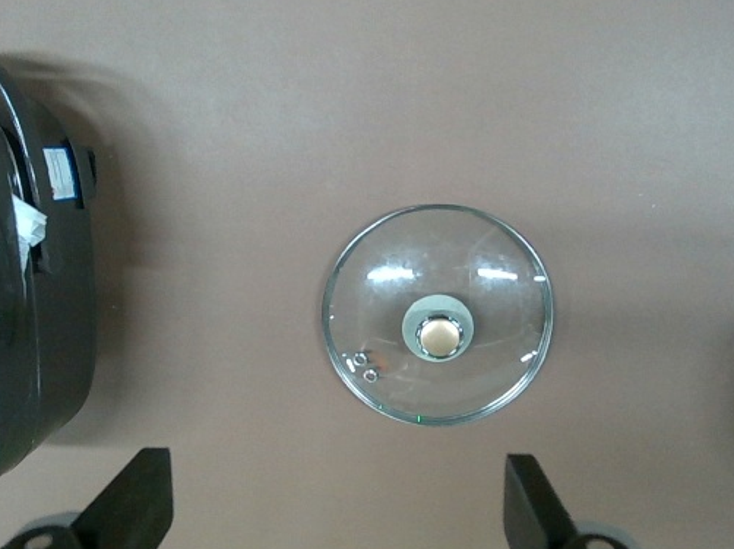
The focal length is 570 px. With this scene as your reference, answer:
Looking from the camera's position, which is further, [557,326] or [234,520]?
[234,520]

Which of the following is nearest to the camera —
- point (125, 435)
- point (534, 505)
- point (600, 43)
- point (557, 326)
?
point (534, 505)

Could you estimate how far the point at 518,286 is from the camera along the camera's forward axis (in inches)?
22.93

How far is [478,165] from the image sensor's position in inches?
22.25

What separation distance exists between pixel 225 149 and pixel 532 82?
0.311 m

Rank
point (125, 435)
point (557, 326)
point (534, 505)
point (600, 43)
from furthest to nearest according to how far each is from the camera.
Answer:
point (125, 435)
point (557, 326)
point (600, 43)
point (534, 505)

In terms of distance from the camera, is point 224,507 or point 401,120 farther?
point 224,507

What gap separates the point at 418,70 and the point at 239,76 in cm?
17.7

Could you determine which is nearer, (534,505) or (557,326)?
(534,505)

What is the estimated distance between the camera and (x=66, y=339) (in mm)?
510

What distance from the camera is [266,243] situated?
0.592 metres

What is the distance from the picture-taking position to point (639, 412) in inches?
23.96

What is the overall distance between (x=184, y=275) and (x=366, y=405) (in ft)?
0.788

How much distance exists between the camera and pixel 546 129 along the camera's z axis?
555mm

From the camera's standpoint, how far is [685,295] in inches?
22.88

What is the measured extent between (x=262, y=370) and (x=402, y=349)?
6.10 inches

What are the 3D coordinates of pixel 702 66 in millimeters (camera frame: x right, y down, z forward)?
(323, -201, 535)

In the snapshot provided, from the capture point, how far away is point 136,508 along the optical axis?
13.0cm

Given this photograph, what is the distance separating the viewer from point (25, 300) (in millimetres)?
450

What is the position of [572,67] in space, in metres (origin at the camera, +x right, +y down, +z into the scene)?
(0.199, -0.200, 0.542)

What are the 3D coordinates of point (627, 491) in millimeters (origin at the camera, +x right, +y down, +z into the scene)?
(292, 243, 627)

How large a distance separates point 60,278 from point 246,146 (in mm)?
211

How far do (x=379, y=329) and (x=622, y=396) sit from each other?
27.3 centimetres
